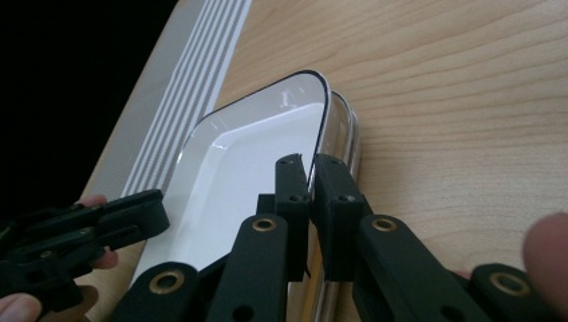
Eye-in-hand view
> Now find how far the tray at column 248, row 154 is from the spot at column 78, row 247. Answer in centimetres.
11.7 cm
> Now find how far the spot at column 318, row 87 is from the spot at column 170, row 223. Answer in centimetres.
14.4 cm
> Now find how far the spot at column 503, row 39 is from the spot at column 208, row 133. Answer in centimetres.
18.7 cm
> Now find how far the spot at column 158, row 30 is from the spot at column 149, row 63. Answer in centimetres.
16.0 cm
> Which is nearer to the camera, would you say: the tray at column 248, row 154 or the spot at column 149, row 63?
the tray at column 248, row 154
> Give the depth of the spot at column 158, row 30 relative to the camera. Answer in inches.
26.5 in
